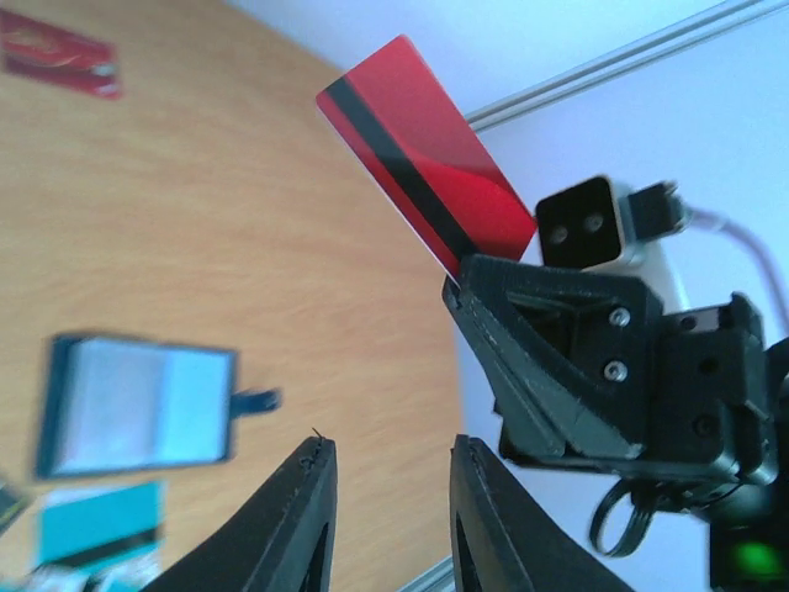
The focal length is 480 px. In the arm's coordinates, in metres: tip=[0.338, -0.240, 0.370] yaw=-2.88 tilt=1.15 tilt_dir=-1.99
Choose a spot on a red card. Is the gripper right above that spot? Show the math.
Red card: pixel (387, 107)
Going straight down, the gripper lands: left of the image
Offset right in the image ≈ 0.013 m
Offset up in the image ≈ 0.102 m
Image right, in the arm's axes = (cos(yaw), sin(yaw)) = (cos(-2.88), sin(-2.88)) = (-0.966, -0.259)
Image up, in the arm's axes = (-sin(yaw), cos(yaw)) = (0.259, -0.966)
Move = offset right × image right + offset up × image up = 0.013 × (-0.966, -0.259) + 0.102 × (0.259, -0.966) = (0.014, -0.102) m
Goal = tip + move = (0.338, -0.240) + (0.014, -0.102) = (0.352, -0.342) m
Distance to move = √(0.014² + (-0.102)²) = 0.103 m
Lined up (within 0.02 m)? 0.103 ≥ 0.02, so no
